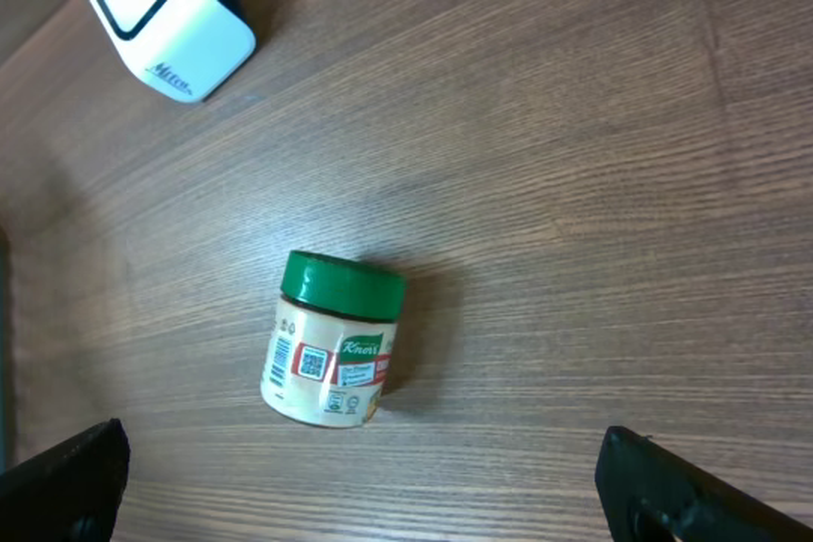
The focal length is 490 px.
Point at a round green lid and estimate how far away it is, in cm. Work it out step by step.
Location: (339, 285)
Endpoints: (285, 272), (402, 300)
Span in pixels = sqrt((402 - 285)**2 + (300 - 272)**2) = 120 px
True span ~ 6.2 cm
Distance from the camera = focal length * true span / span in pixels = 490 * 6.2 / 120 = 25.3 cm
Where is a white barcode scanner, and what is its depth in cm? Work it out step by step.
Location: (184, 42)
Endpoints: (118, 51), (252, 51)
Span in pixels = 252 - 118 = 134 px
True span ~ 9.7 cm
Distance from the camera = focal length * true span / span in pixels = 490 * 9.7 / 134 = 35.5 cm
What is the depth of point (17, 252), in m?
0.564
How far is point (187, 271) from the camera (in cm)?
39.7
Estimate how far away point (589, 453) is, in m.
0.232
